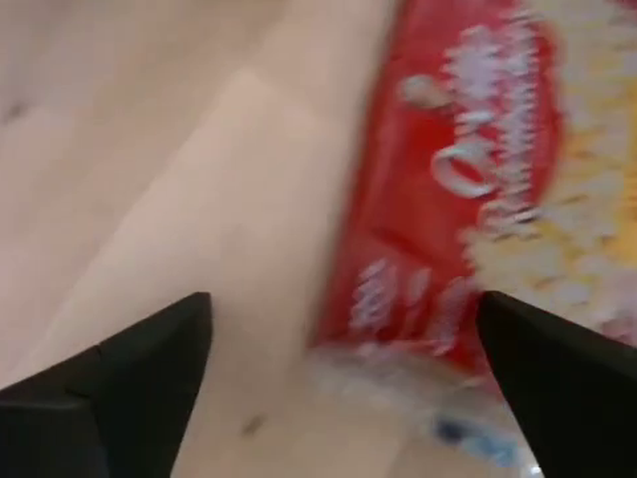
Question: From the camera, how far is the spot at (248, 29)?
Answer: 12.7cm

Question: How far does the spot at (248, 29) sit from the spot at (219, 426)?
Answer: 11.1cm

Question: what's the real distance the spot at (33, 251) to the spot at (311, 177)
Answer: 7.4cm

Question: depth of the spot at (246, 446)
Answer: 10.8cm

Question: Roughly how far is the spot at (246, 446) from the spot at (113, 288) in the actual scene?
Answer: 5.2cm

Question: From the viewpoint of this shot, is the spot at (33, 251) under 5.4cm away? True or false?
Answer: false

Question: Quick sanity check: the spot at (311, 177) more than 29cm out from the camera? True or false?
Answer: false

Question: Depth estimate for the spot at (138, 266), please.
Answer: 10.9cm

